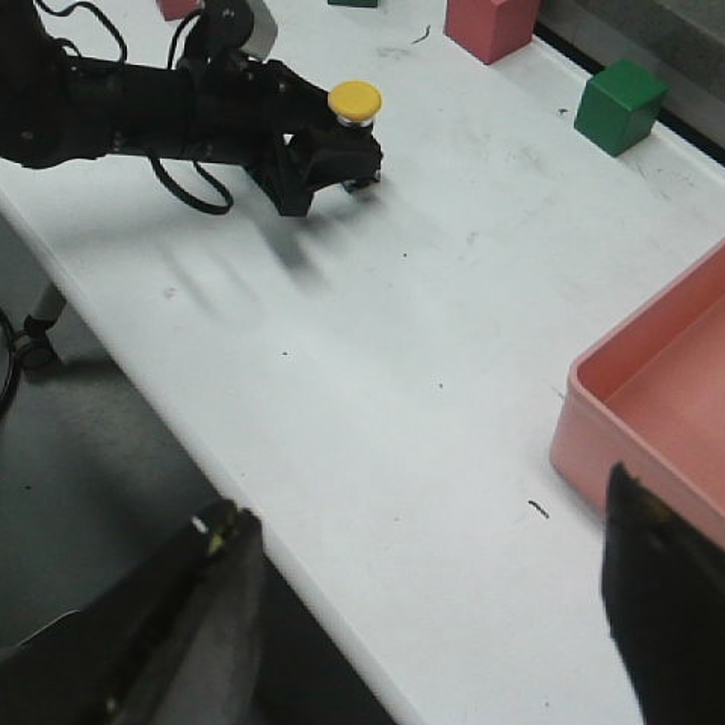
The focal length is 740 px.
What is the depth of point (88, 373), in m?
1.37
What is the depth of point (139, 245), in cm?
53.5
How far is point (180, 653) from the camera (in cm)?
8.4
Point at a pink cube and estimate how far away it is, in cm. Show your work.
Location: (490, 29)
Edge pixels: (446, 32), (532, 32)
Apparent span = 532 - 446 = 86 px
True span ≈ 7.9 cm
Distance = focal length · true span / apparent span = 740 · 7.9 / 86 = 68.0 cm
